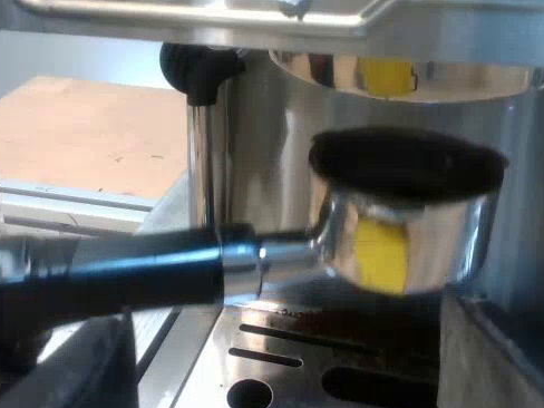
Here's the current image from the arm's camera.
Q: Find the distance between pixel <355, 294> and the camera. Reply in plain English.
A: The distance from the camera to pixel <355, 294> is 32.7 cm.
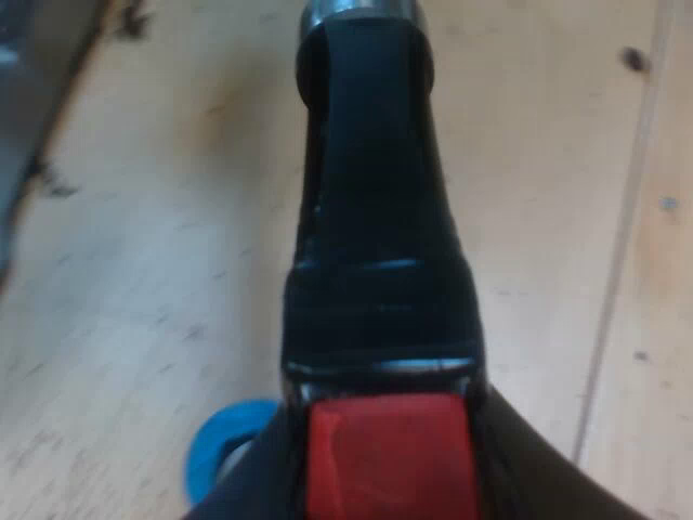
Q: Find the distance between pixel <245, 52> and the camera. Reply in plain English.
A: The distance from the camera to pixel <245, 52> is 29.5 cm.
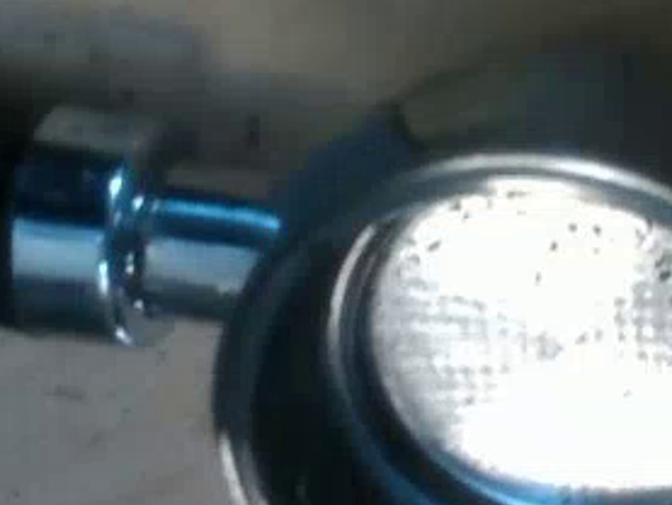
Q: Find the distance between pixel <551, 95> and the camera. Reply in plain English.
A: The distance from the camera to pixel <551, 95> is 12.6 cm.
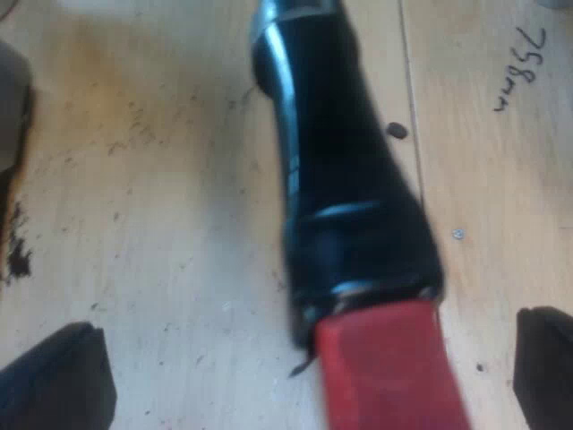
Q: Find the distance between pixel <407, 151> and the camera. Reply in plain English.
A: The distance from the camera to pixel <407, 151> is 31.9 cm.
